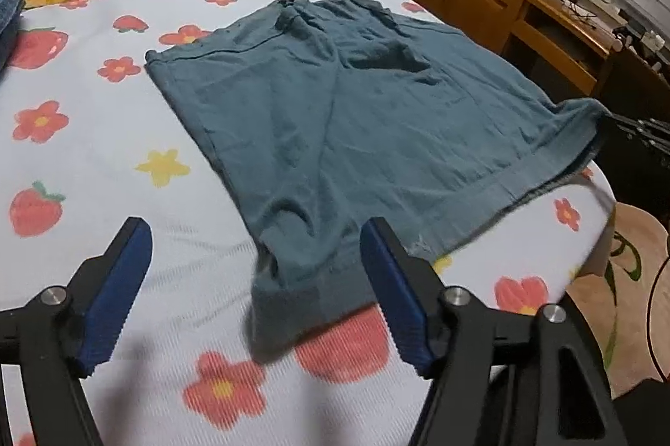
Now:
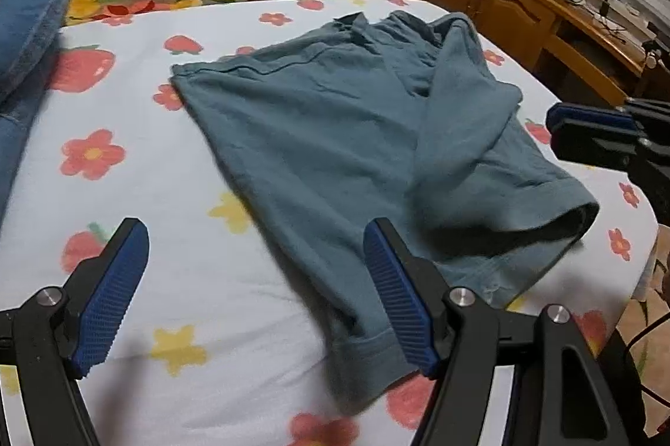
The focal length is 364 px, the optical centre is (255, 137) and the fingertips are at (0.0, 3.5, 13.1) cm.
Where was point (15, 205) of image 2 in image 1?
out of view
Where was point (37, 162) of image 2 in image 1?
out of view
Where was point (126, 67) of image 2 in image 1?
[77, 46]
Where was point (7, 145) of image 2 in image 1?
out of view
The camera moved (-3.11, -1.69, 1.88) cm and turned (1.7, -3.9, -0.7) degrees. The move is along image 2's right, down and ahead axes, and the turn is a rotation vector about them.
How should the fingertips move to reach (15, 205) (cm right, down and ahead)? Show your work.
Same point in image 1: out of view, so can't triangulate
Depth ≈ 17.9 cm
Right of the camera ≈ -14.2 cm
Down from the camera ≈ 4.0 cm
From the fingertips = (right, down, depth) - fingertips = (-14.2, 4.0, 17.9) - (0.0, 3.5, 13.1) = (-14.2, 0.5, 4.8) cm
Is that point where the fingertips would close? no
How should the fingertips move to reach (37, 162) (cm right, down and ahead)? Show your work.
Same point in image 1: out of view, so can't triangulate
Depth ≈ 20.6 cm
Right of the camera ≈ -14.2 cm
Down from the camera ≈ 1.6 cm
From the fingertips = (right, down, depth) - fingertips = (-14.2, 1.6, 20.6) - (0.0, 3.5, 13.1) = (-14.2, -1.9, 7.5) cm
Is that point where the fingertips would close? no
